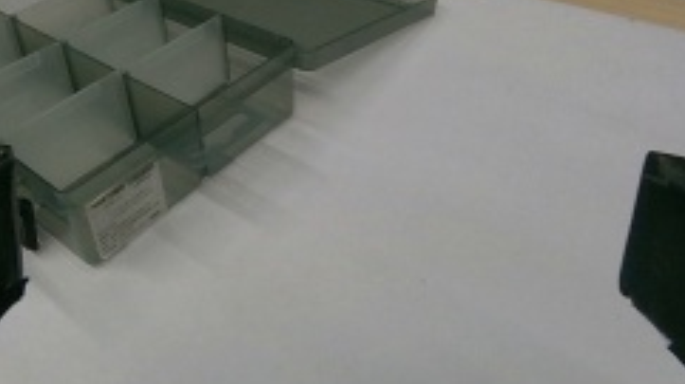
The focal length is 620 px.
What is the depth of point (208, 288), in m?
0.228
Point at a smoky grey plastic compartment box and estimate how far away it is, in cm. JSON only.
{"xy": [126, 27], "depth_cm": 33.1}
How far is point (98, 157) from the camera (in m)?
0.283
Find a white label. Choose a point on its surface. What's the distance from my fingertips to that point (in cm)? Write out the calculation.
Where the fingertips would meet: pixel (306, 155), depth ≈ 11.2 cm
White label: pixel (126, 209), depth ≈ 23.9 cm
Ahead = object depth - fingertip depth = 23.9 - 11.2 = 12.7 cm
Right of the fingertips ≈ -6.0 cm
Down from the fingertips ≈ 2.8 cm
Distance = sqrt(ahead^2 + right^2 + down^2) = sqrt(12.7^2 + (-6.0)^2 + 2.8^2) = 14.3 cm
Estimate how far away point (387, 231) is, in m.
0.243
